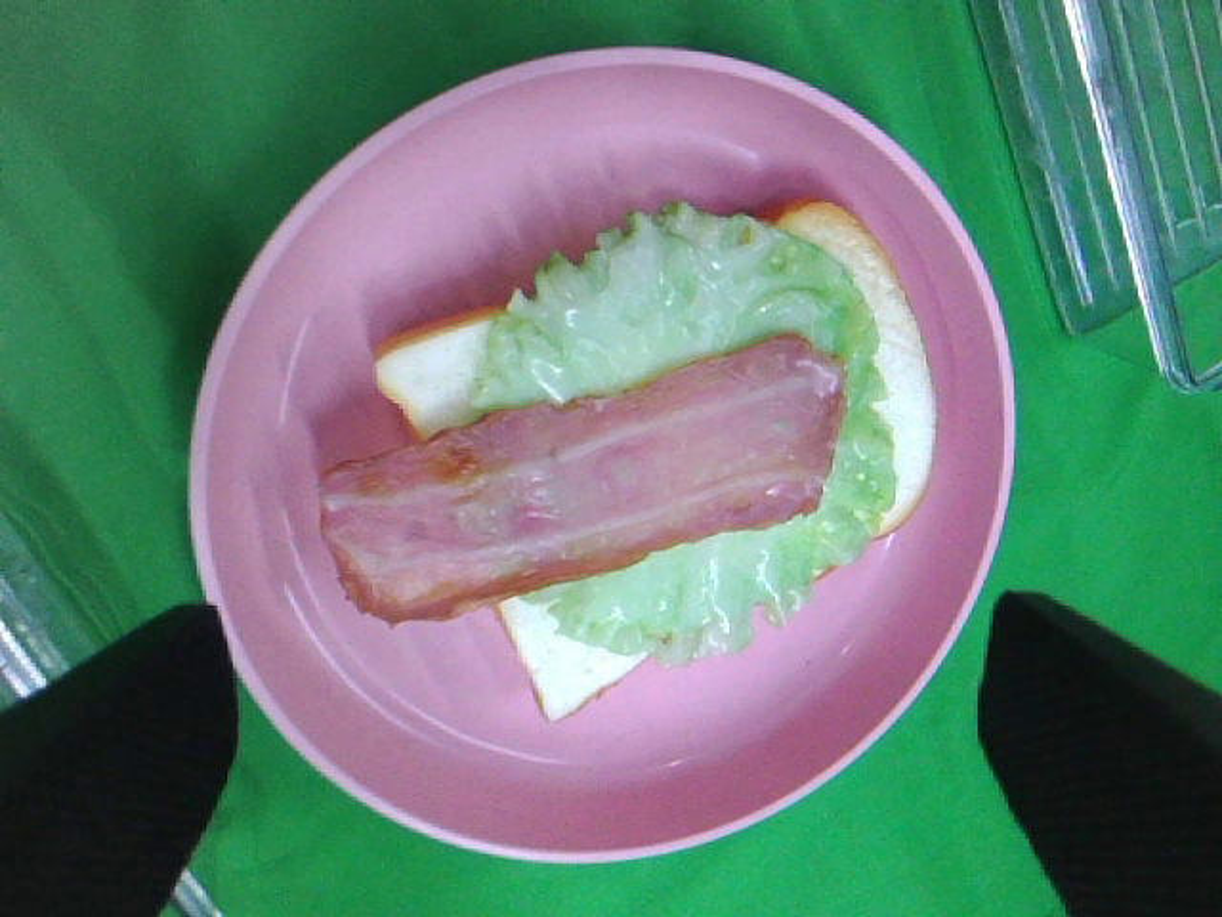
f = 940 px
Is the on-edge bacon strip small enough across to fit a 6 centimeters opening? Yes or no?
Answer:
Yes
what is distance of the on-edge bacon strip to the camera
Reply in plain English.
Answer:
The z-distance from the camera to the on-edge bacon strip is 22 centimeters.
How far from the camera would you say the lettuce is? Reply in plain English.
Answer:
From the viewpoint of this photo, the lettuce is 23 centimeters away.
